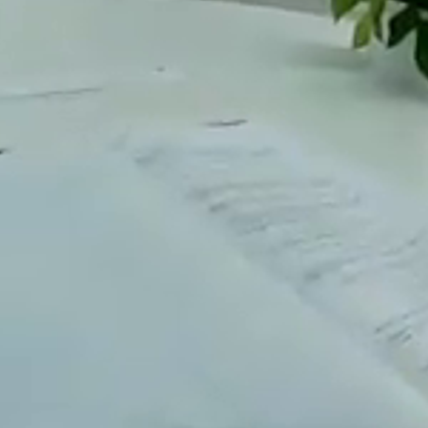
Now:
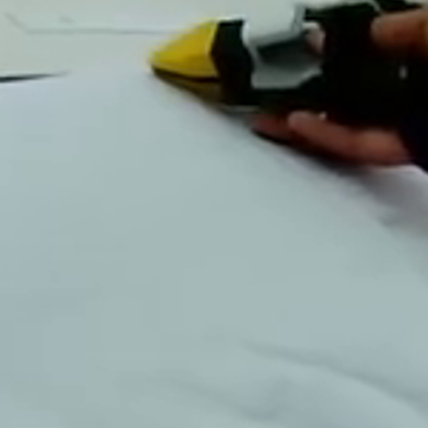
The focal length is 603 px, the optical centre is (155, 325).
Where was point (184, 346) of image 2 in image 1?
out of view
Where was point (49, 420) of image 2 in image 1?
out of view
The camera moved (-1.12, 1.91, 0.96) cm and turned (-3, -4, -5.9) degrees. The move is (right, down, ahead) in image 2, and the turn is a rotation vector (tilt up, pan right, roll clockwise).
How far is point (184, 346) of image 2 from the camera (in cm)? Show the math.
In image 1: out of view, so can't triangulate
Depth ≈ 18.3 cm
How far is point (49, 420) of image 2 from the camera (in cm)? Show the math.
In image 1: out of view, so can't triangulate
Depth ≈ 15.5 cm
